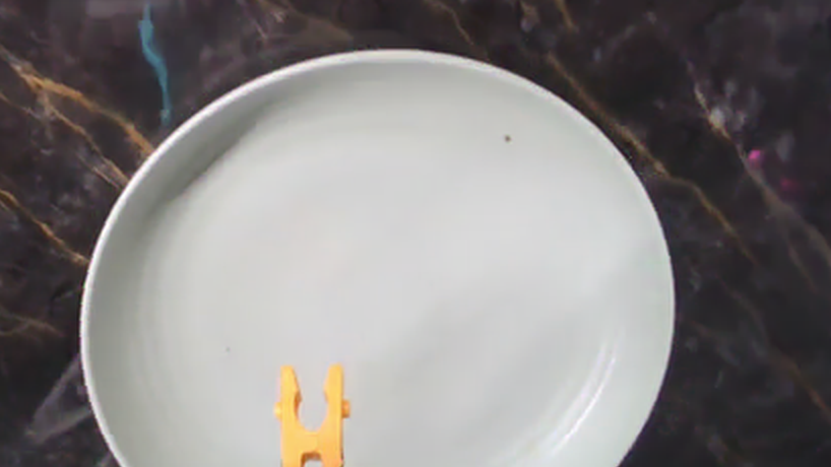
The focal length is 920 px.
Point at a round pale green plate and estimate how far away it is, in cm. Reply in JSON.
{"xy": [380, 206], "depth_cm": 31.6}
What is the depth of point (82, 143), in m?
0.306
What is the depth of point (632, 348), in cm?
32.1
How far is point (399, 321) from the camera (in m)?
0.332
